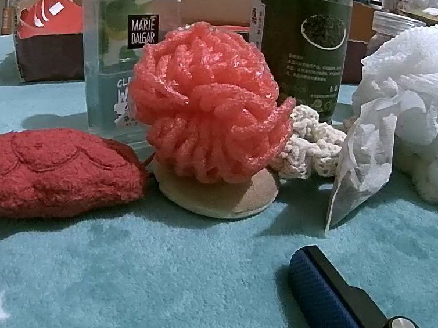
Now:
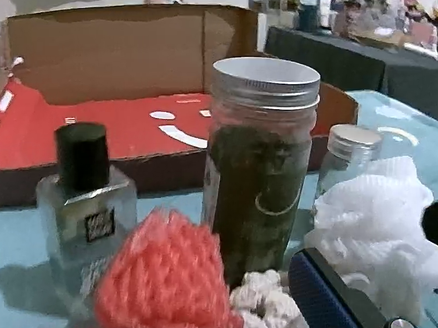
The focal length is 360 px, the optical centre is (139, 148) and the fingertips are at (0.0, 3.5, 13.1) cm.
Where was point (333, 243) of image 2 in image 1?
[384, 83]
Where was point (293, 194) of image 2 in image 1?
[338, 33]
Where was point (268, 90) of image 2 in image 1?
out of view
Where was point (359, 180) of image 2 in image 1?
[405, 31]
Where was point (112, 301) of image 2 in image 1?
[150, 71]
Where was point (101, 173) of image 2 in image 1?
out of view
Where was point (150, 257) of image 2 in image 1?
[193, 40]
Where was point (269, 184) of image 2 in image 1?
[313, 11]
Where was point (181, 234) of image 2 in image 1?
[226, 34]
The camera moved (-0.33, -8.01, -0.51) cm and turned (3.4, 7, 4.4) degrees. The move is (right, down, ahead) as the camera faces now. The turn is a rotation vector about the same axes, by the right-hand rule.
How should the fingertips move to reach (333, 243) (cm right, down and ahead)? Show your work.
Same point in image 1: (384, 83)
Lens distortion: too large to triangulate
Depth ≈ 16.2 cm
Right of the camera ≈ 10.1 cm
Down from the camera ≈ 4.9 cm
Offset = (right, down, depth) − fingertips = (10.1, 4.9, 16.2) − (0.0, 3.5, 13.1) = (10.1, 1.4, 3.1) cm
Between the fingers? no
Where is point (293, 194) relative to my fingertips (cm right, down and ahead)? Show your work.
Same point in image 1: (338, 33)
Lens distortion: too large to triangulate
Depth ≈ 17.5 cm
Right of the camera ≈ 8.0 cm
Down from the camera ≈ 2.4 cm
Offset = (right, down, depth) − fingertips = (8.0, 2.4, 17.5) − (0.0, 3.5, 13.1) = (8.0, -1.1, 4.4) cm
Between the fingers? no
